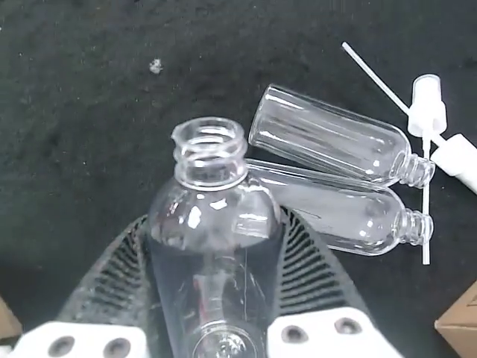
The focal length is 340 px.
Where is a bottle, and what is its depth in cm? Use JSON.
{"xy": [332, 139], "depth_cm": 20.2}
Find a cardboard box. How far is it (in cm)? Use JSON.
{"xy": [456, 324], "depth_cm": 17.5}
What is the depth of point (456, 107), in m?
0.252
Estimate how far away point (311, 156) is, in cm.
21.1
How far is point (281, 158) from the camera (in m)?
0.230
